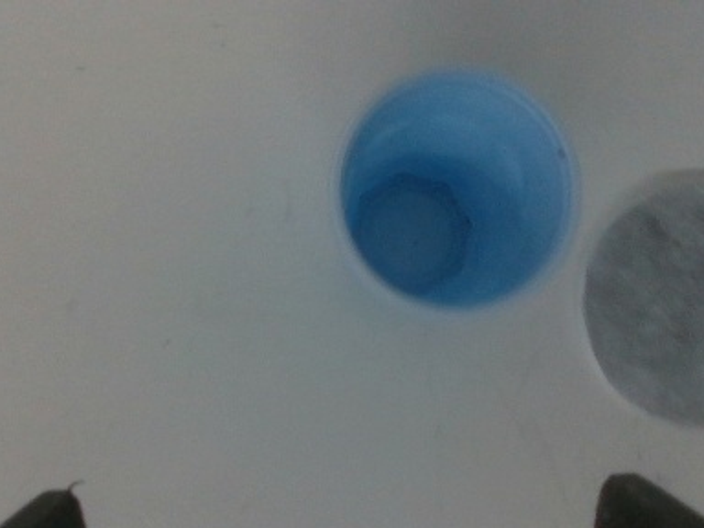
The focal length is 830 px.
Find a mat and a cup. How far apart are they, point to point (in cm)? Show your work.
Mat: at (701, 297), depth ≈ 30.9 cm
Cup: at (457, 189), depth ≈ 30.2 cm
Offset across the image ≈ 9.9 cm
Depth offset = 30.9 − 30.2 = 0.7 cm
Straight-line distance = √(offset across the image² + depth offset²) = √(9.9² + 0.7²) = 9.9 cm
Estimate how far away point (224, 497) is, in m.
0.30
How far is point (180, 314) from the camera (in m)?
0.31
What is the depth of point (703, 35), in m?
0.32
